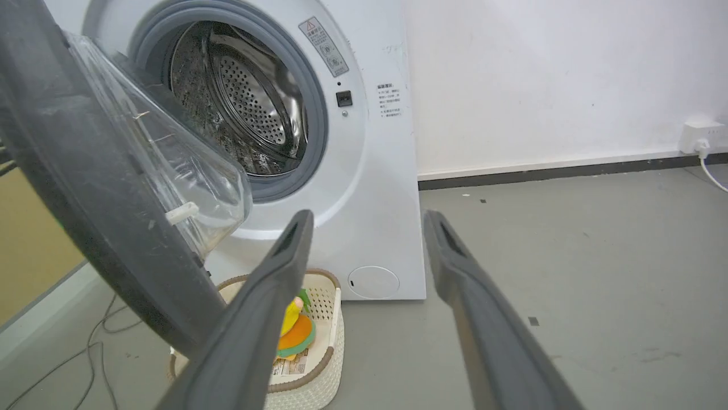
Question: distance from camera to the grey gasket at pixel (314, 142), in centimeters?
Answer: The camera is 46.1 centimeters from the grey gasket at pixel (314, 142).

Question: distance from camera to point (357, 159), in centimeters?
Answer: The camera is 47.2 centimeters from point (357, 159).

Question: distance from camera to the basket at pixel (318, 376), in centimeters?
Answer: The camera is 41.9 centimeters from the basket at pixel (318, 376).

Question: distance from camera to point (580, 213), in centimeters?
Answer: The camera is 80.7 centimeters from point (580, 213).

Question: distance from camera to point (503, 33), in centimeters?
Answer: The camera is 76.1 centimeters from point (503, 33).

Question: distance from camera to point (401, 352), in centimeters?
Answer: The camera is 56.6 centimeters from point (401, 352).

